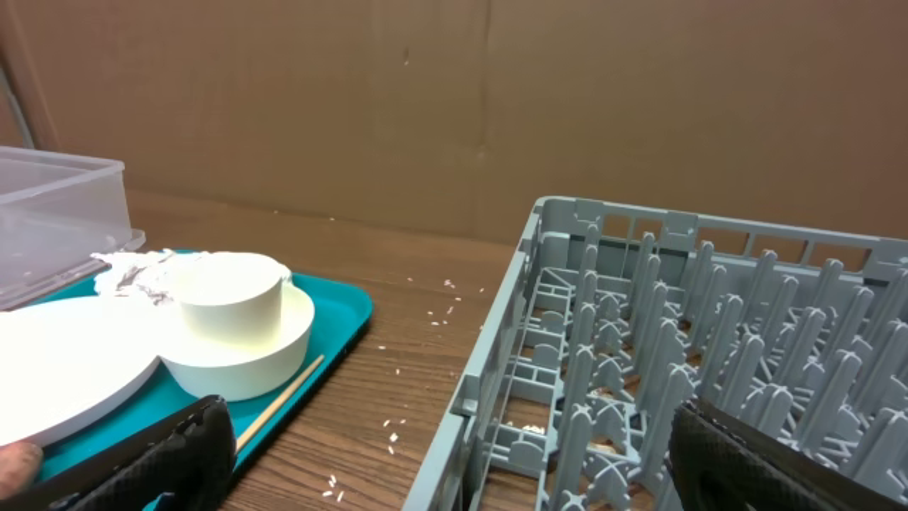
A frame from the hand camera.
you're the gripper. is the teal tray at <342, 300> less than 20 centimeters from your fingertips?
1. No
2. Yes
1.
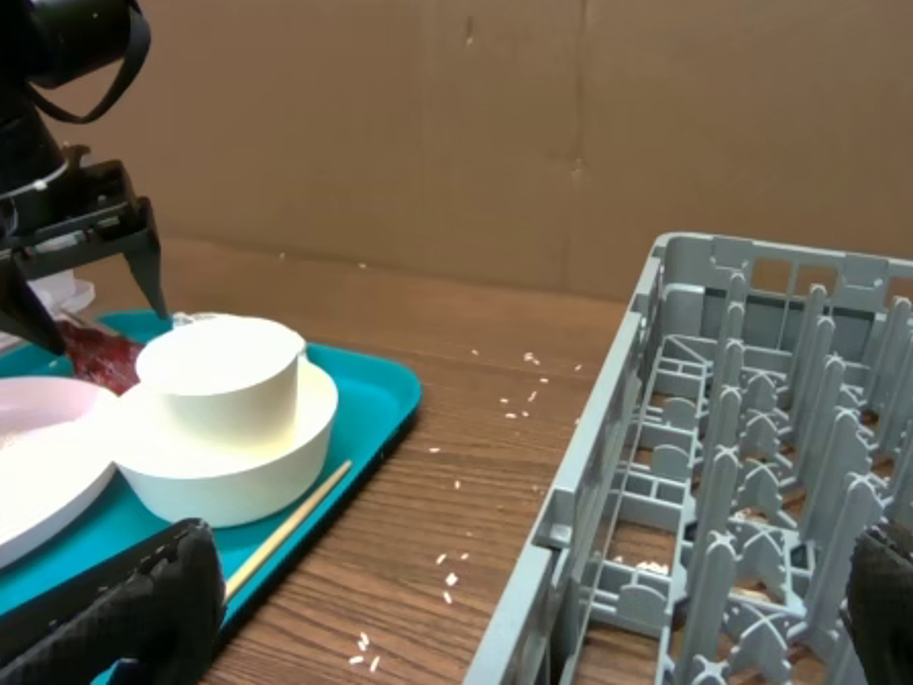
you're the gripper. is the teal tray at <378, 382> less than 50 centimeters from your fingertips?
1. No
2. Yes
2.
